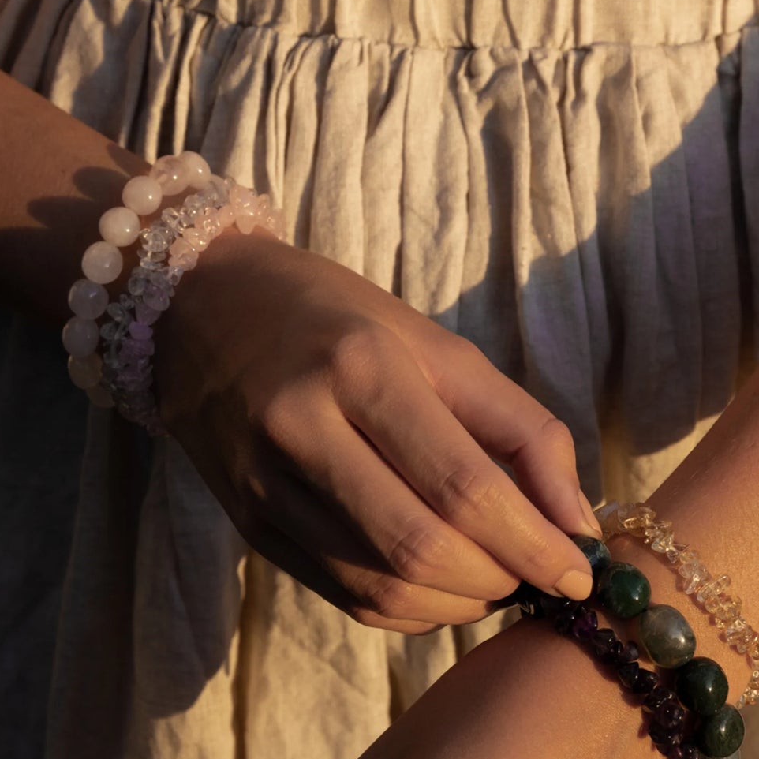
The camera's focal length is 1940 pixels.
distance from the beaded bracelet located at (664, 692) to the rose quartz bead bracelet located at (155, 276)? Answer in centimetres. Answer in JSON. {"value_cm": 15.6}
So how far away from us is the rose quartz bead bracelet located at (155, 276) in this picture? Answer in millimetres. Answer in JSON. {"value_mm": 465}
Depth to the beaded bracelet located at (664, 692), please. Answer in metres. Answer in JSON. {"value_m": 0.428}
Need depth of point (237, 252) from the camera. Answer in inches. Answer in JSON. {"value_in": 18.2}
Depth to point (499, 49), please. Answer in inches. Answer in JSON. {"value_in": 20.4}
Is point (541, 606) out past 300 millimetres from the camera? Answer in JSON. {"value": true}
